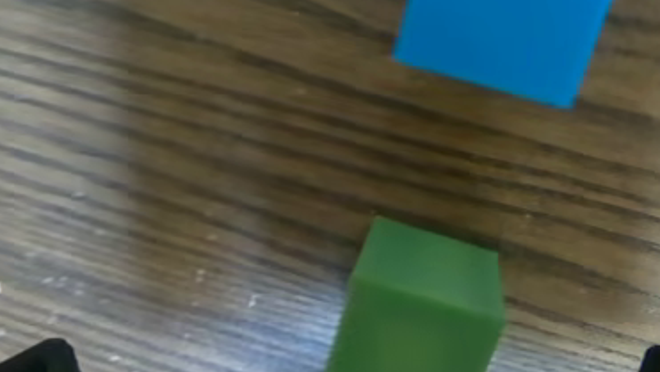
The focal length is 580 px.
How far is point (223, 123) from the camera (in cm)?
11.8
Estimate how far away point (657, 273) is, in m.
0.11
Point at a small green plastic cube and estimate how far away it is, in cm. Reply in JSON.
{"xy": [424, 312], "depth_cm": 9.3}
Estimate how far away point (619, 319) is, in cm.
11.6
